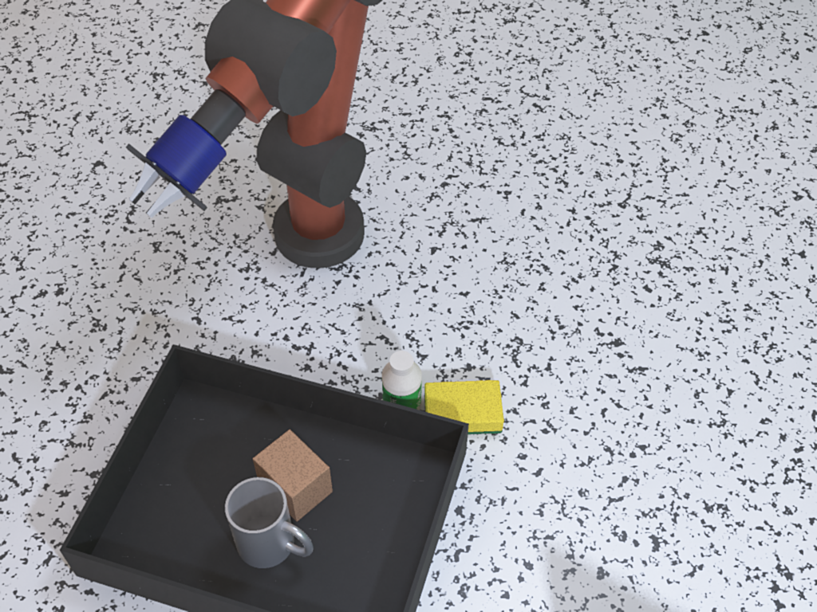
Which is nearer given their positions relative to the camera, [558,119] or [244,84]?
[244,84]

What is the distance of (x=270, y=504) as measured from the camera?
1246 mm

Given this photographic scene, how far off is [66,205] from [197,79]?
0.34m

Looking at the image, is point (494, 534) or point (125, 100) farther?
point (125, 100)

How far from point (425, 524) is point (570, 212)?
1.866 feet

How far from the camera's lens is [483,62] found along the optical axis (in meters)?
1.80

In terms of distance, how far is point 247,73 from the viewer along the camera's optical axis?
3.785ft

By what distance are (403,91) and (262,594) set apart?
903mm

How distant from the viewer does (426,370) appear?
1.41 meters

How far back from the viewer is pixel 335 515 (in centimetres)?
127.8

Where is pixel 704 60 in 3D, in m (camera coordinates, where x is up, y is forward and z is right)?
(0.428, 1.803, 0.516)

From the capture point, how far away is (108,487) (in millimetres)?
1247

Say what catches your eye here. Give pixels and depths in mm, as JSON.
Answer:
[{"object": "sponge", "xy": [467, 403], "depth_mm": 1342}, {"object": "mug", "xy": [259, 513], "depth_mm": 1266}]

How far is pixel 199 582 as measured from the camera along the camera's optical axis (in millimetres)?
1225

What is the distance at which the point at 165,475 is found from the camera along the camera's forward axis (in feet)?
4.30

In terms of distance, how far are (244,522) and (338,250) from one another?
0.43 metres

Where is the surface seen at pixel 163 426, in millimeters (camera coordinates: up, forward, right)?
(-159, 1354, -321)

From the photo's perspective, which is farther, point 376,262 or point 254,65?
point 376,262
